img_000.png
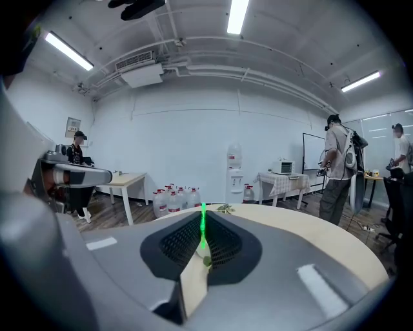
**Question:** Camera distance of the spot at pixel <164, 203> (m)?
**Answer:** 1.5 m

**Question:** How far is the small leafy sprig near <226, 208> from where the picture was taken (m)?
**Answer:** 0.5 m

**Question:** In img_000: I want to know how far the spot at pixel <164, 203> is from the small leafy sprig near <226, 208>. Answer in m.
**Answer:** 1.4 m

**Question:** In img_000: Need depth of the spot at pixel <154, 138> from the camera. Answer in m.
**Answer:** 2.0 m

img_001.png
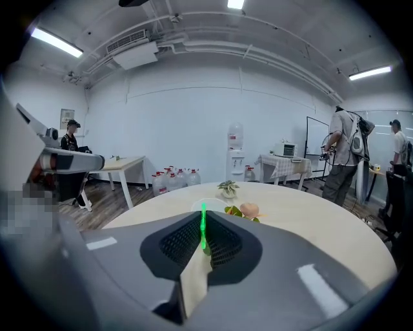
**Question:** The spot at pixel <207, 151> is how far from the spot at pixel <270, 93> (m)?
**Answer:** 2.0 m

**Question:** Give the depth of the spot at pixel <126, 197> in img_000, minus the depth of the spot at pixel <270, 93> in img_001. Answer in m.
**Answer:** -0.6 m

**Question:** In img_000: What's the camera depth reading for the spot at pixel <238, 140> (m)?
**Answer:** 2.0 m

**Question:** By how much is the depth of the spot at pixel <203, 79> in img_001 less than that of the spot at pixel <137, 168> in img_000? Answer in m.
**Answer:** 0.4 m

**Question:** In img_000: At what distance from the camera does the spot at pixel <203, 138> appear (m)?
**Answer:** 2.0 m

